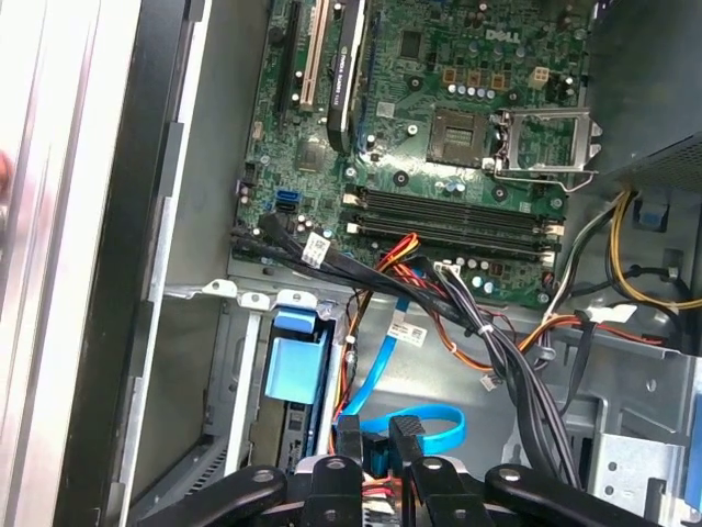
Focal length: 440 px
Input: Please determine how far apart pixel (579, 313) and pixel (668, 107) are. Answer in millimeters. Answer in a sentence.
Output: Pixel (668, 107) lies at a distance from pixel (579, 313) of about 137 mm.
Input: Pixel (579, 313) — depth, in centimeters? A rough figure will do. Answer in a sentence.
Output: From where the picture was taken, pixel (579, 313) is about 30 cm away.
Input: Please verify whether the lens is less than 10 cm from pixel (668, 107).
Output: Nope.
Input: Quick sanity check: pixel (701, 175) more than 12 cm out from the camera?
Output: Yep.
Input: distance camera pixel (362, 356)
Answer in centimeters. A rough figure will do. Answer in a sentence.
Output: The range from the camera to pixel (362, 356) is 34 cm.
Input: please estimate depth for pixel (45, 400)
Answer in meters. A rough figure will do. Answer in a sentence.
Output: The range from the camera to pixel (45, 400) is 0.36 m.
